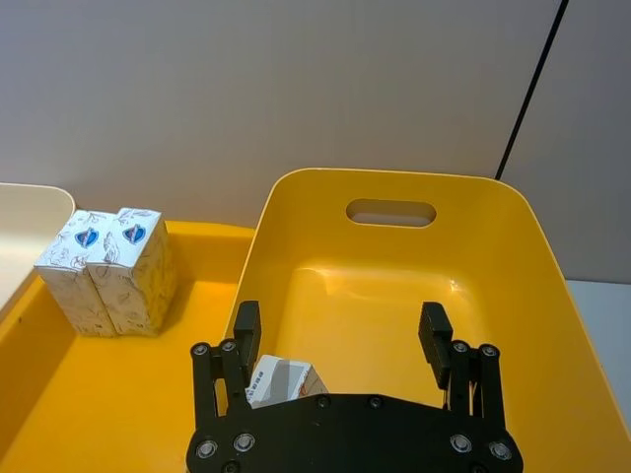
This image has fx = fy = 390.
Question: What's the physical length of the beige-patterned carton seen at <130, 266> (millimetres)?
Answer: My estimate is 108 mm.

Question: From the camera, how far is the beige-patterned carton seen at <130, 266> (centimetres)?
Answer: Somewhere near 27 cm.

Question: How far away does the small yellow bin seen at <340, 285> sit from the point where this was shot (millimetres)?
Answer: The camera is 388 mm from the small yellow bin seen at <340, 285>.

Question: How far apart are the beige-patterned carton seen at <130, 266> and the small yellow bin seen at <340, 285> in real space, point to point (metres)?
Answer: ~0.19 m

